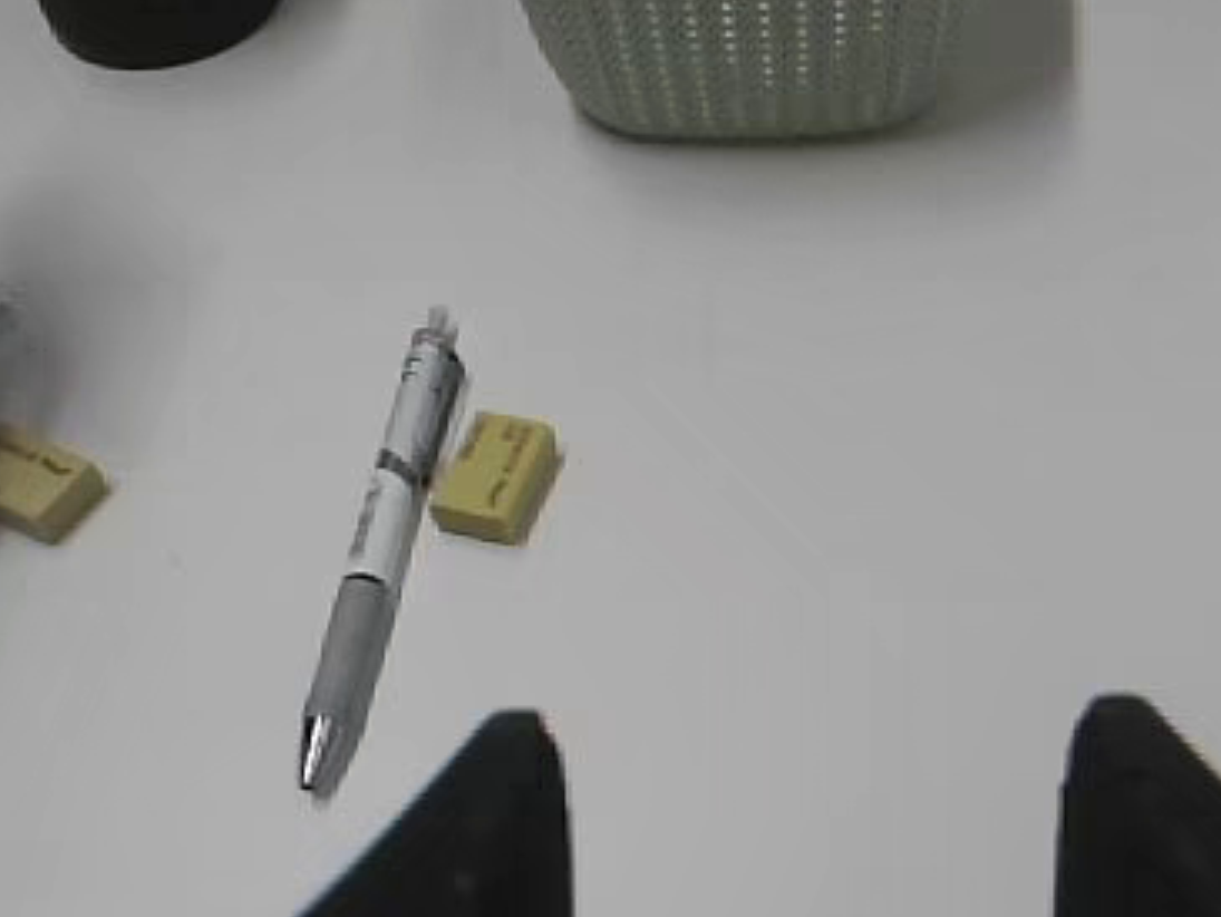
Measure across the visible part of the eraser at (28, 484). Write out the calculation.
Actual size ≈ 2.3 cm
Edge pixels: (10, 522), (50, 441)
Apparent size = √((50 - 10)² + (522 - 441)²) = 90 px
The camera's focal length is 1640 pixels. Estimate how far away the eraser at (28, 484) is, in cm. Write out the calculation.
Distance = focal length · actual size / apparent size = 1640 · 2.3 / 90 = 41.9 cm
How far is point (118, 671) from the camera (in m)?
0.387
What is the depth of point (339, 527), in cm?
41.1
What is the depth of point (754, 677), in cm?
38.3
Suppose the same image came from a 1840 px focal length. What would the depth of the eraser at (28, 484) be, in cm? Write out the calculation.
Distance = focal length · actual size / apparent size = 1840 · 2.3 / 90 = 47.0 cm
